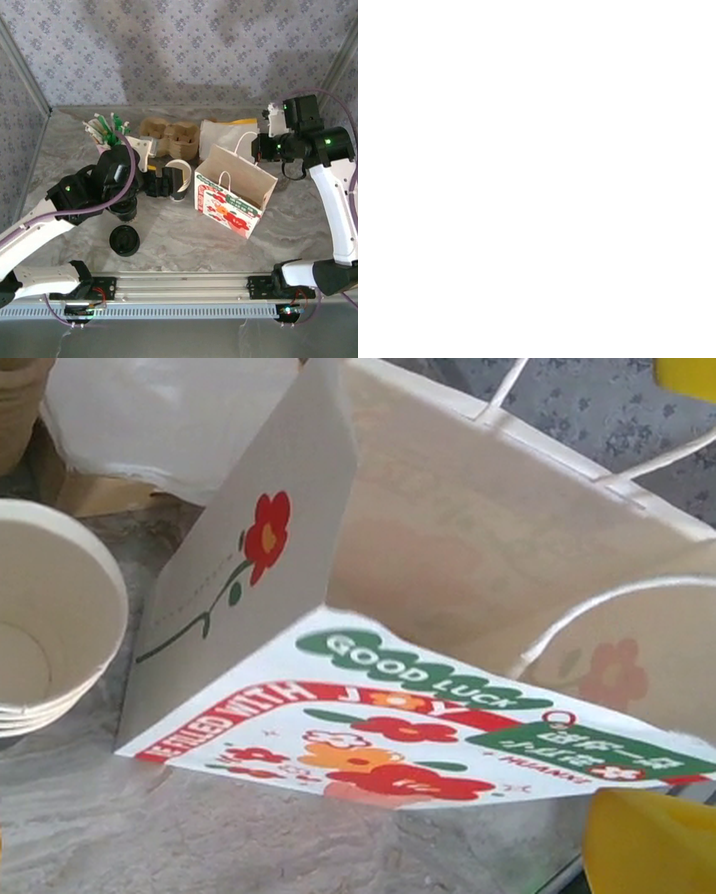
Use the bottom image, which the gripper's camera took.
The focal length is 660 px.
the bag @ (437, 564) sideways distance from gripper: Right: 8.1 centimeters.
